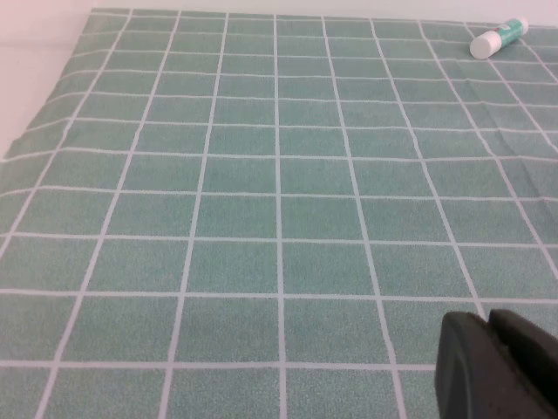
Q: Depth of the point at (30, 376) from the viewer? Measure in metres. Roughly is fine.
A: About 0.22 m.
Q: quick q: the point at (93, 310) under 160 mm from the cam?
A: No.
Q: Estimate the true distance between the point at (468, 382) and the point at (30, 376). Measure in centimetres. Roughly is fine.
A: roughly 19 cm
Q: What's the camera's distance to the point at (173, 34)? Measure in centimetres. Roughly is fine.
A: Around 50 cm.
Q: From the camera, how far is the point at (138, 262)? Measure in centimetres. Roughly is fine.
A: Maybe 27 cm.
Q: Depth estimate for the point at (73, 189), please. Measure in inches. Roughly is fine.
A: I'd say 12 in.
